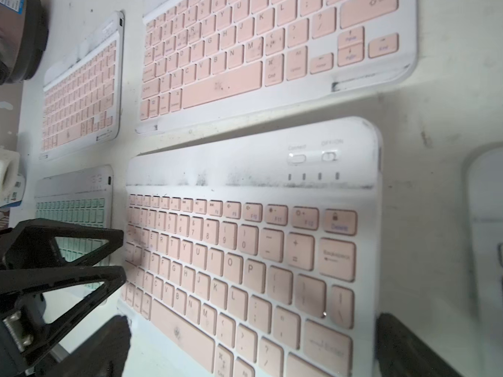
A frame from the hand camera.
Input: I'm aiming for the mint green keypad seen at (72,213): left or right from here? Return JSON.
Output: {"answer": "left"}
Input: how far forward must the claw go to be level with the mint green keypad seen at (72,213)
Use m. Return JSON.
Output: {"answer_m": 0.220}
